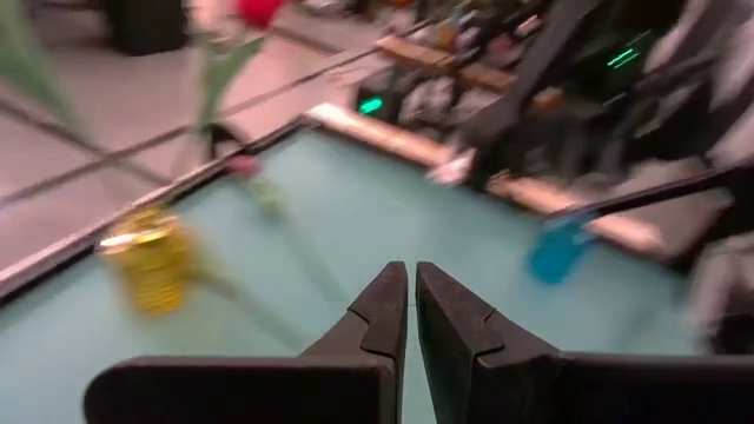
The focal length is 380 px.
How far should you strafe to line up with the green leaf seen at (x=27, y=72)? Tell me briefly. 9.9 inches to the left, more or less.
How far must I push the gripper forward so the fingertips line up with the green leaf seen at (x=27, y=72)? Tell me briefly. About 7.1 inches.
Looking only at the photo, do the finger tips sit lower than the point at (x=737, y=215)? Yes.
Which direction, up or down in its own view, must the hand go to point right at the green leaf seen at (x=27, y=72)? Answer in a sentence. Head up to aim at the green leaf seen at (x=27, y=72).
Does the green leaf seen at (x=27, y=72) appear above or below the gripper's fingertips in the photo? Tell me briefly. In the photo, the green leaf seen at (x=27, y=72) is above the gripper's fingertips.
